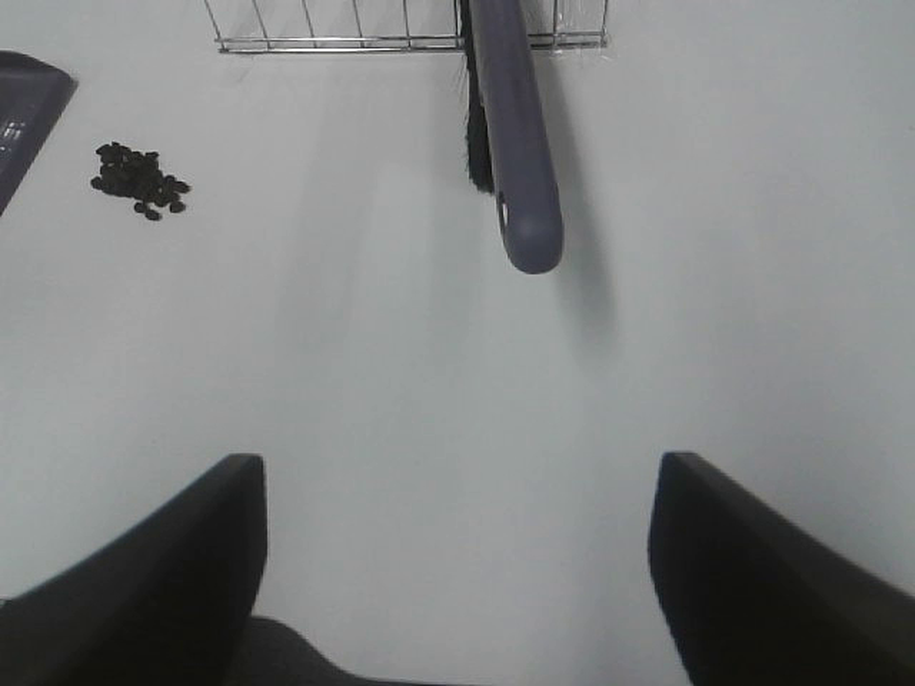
### Where in the image can you see the brush handle? Answer in JSON.
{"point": [508, 129]}

